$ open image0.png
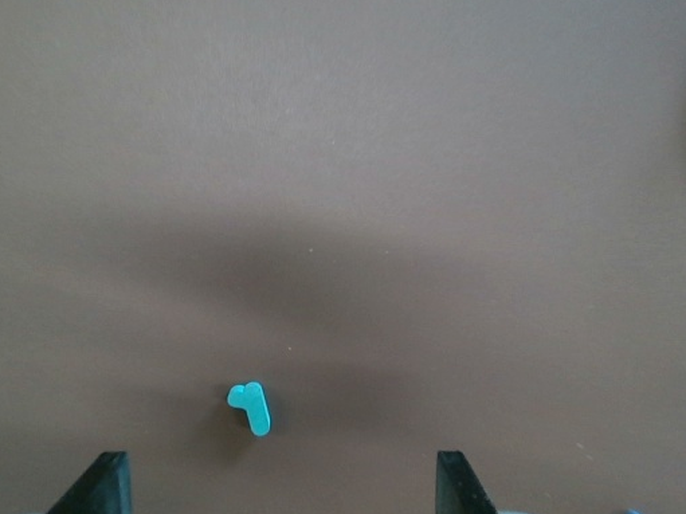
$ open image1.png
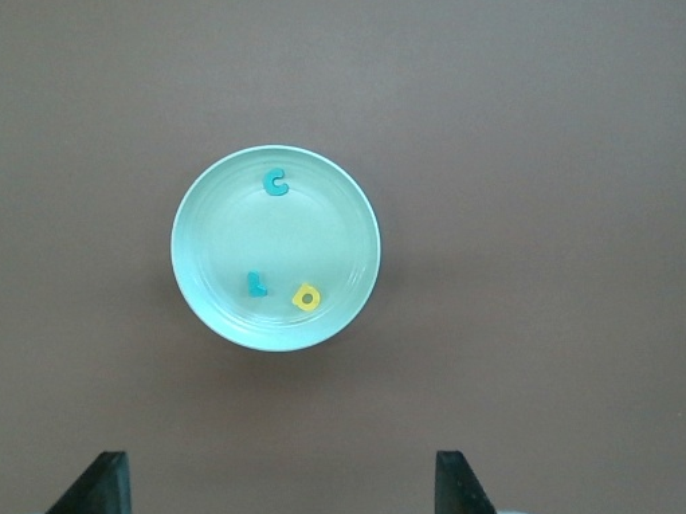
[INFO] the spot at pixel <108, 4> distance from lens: 0.465 m
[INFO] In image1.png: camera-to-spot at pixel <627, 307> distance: 0.549 m
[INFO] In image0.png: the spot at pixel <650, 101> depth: 0.256 m
